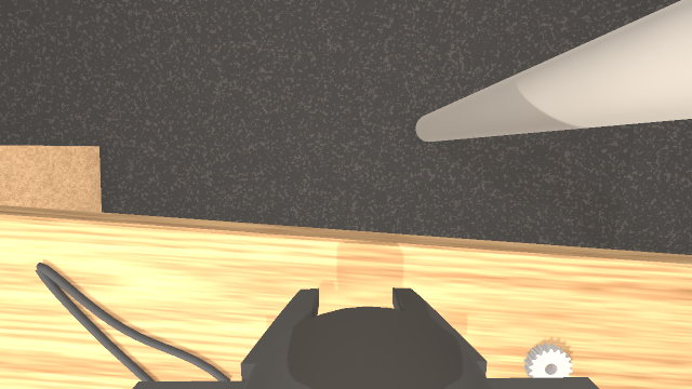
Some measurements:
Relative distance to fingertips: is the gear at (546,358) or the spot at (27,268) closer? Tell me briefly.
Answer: The gear at (546,358) is nearer.
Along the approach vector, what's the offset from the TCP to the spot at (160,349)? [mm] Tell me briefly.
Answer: Something like 81 mm.
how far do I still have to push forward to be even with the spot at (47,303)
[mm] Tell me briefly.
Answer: About 89 mm.
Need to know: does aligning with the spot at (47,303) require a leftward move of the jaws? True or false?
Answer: true
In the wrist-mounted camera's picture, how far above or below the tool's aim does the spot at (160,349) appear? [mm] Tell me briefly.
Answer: A correction of 82 mm down.
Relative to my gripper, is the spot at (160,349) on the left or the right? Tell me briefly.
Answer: Left for the spot at (160,349).
